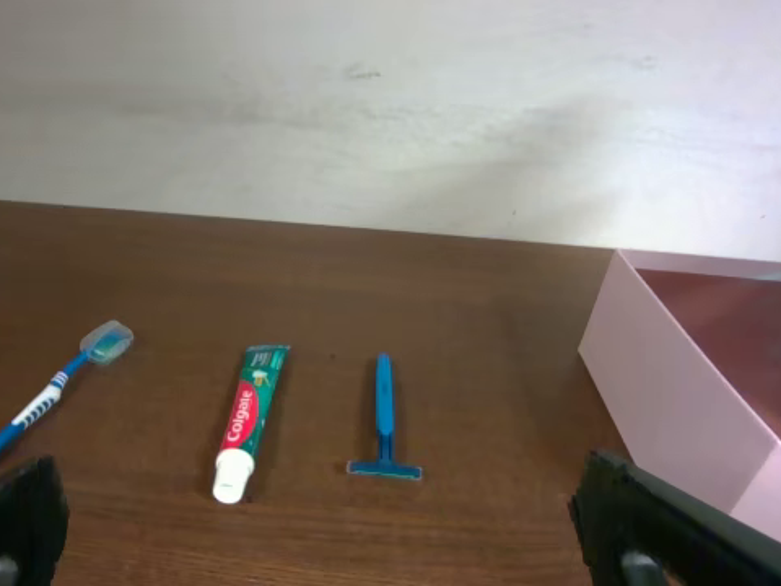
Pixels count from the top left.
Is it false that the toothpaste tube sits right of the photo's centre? Yes
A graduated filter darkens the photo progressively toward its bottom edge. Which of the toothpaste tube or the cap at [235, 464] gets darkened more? The cap
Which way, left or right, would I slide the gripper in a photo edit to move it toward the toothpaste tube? Left
